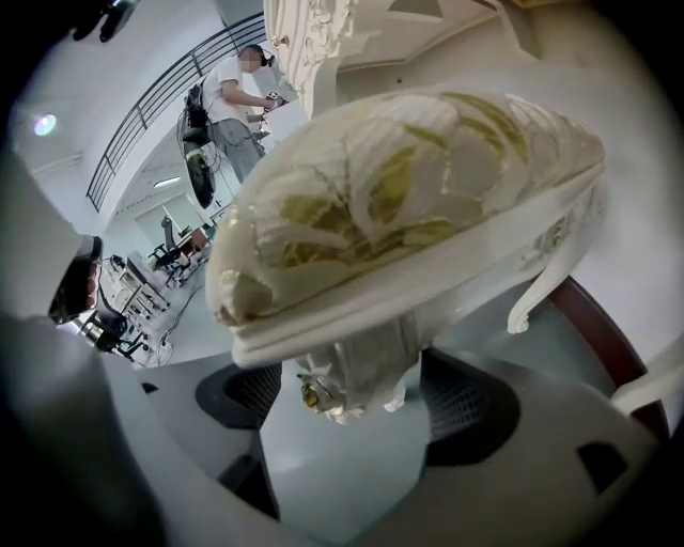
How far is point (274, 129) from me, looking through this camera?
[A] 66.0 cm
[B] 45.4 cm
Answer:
[A]
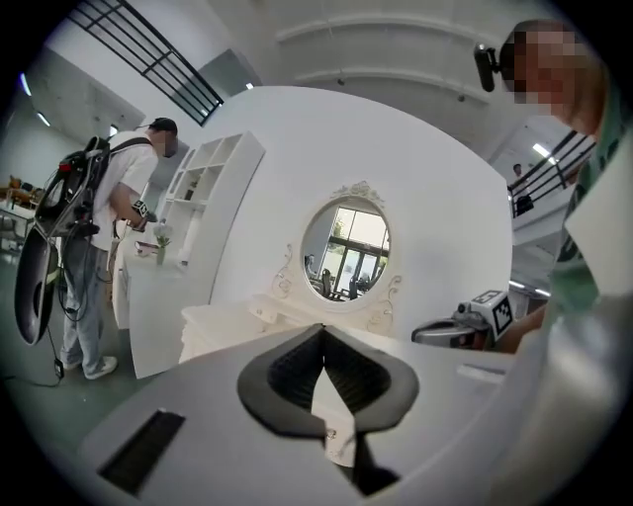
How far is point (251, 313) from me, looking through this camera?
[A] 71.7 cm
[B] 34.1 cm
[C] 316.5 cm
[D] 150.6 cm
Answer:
[A]
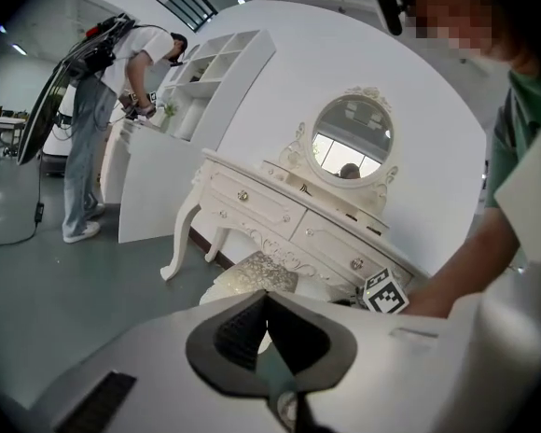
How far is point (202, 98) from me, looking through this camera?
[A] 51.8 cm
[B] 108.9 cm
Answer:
[B]
